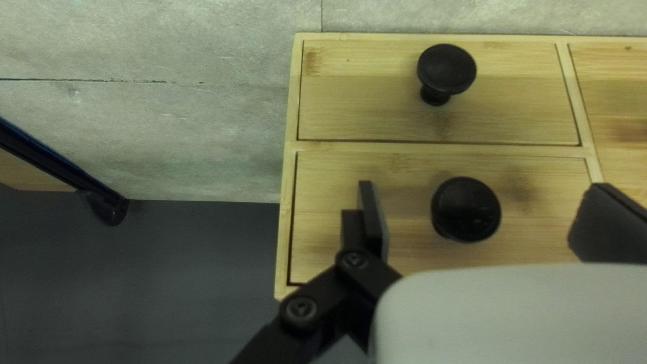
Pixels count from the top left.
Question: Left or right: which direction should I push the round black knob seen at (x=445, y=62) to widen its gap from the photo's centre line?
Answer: right

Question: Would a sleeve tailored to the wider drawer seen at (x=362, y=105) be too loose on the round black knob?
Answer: yes

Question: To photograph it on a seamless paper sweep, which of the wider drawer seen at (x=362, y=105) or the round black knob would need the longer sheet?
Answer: the wider drawer

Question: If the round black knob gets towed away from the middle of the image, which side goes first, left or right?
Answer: right

